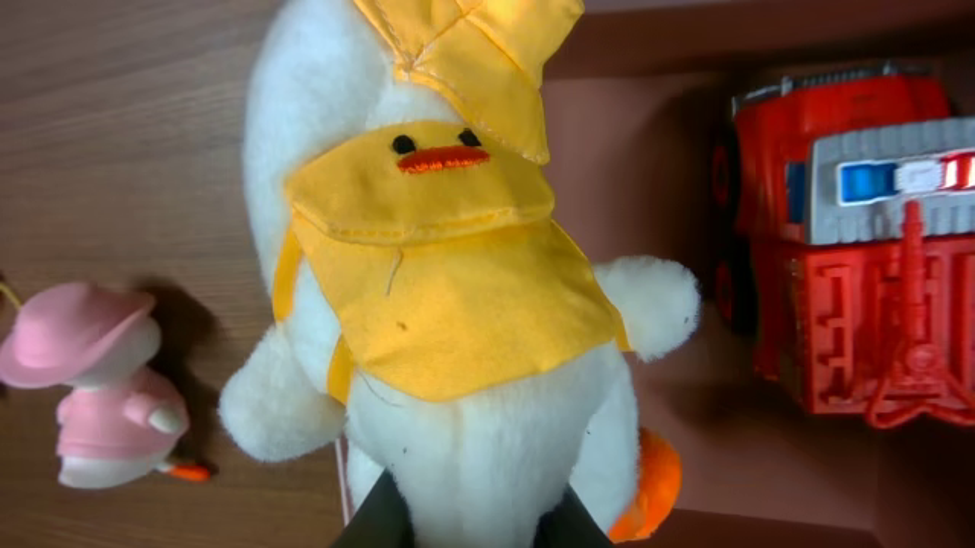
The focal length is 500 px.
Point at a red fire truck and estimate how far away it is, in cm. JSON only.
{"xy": [844, 162], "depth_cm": 11.8}
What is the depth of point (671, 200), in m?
0.20
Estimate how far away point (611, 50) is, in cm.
16.1
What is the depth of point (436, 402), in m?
0.06
